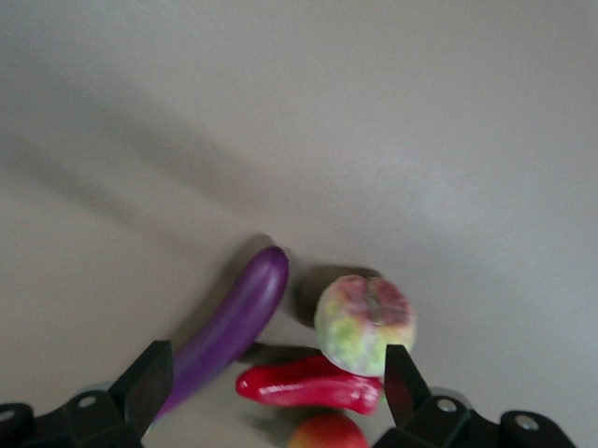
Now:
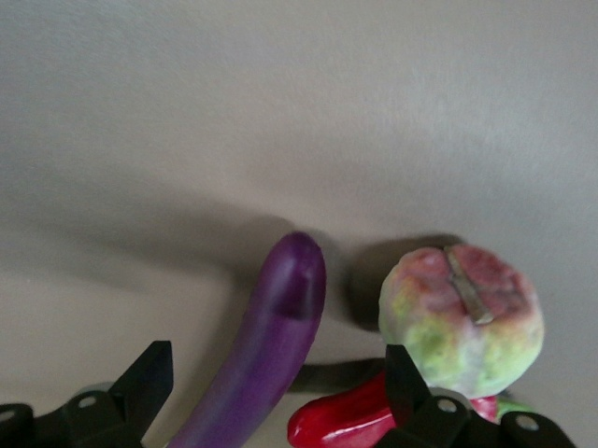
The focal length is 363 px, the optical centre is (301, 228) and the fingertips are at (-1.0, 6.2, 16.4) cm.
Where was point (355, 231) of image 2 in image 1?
[312, 253]
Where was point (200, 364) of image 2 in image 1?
[180, 327]
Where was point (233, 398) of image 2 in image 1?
[206, 351]
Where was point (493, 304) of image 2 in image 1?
[387, 316]
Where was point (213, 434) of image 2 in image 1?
[183, 377]
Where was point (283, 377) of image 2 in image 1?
[243, 344]
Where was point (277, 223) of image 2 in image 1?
[262, 237]
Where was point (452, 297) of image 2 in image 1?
[364, 307]
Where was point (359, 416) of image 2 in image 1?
[289, 381]
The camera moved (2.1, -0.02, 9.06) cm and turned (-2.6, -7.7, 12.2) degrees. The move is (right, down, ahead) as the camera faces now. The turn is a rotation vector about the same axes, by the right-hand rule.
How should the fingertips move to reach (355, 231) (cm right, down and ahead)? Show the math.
In image 1: (312, 253)
Lens distortion: small
With the camera's turn undone = (312, 253) rotated by (2.6, 7.7, -12.2) degrees = (364, 229)
Disparity in x = 364 - 355 = 9 px, too small to triangulate
Depth ≈ 20.2 cm
Right of the camera = (x - centre x) * depth / focal length = (355 - 301) * 20.2 / 363 = 3.0 cm
Down from the camera = (y - centre y) * depth / focal length = (231 - 228) * 20.2 / 363 = 0.2 cm
Offset = (right, down, depth) - fingertips = (3.0, 0.2, 20.2) - (-1.0, 6.2, 16.4) = (4.0, -6.0, 3.8) cm
Between the fingers? no
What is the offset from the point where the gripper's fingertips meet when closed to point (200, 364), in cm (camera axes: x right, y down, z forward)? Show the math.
In image 1: (180, 327)
Lens distortion: small
With the camera's turn undone = (180, 327) rotated by (2.6, 7.7, -12.2) degrees = (254, 324)
Disparity in x = 254 - 200 = 54 px
Pixels from centre = 254 - 301 = -47 px
Depth = (focal length * move right - pixels from centre * move ahead) / disparity = (363 * 2.1 - (-47) * 9.06) / 54 = (762.3 - (-425.82)) / 54 = 1188.12 / 54 = 22.0 cm
Right of the camera = (x - centre x) * depth / focal length = (200 - 301) * 22.0 / 363 = -6.1 cm
Down from the camera = (y - centre y) * depth / focal length = (364 - 228) * 22.0 / 363 = 8.2 cm
Offset = (right, down, depth) - fingertips = (-6.1, 8.2, 22.0) - (-1.0, 6.2, 16.4) = (-5.1, 2.0, 5.6) cm
Between the fingers? no
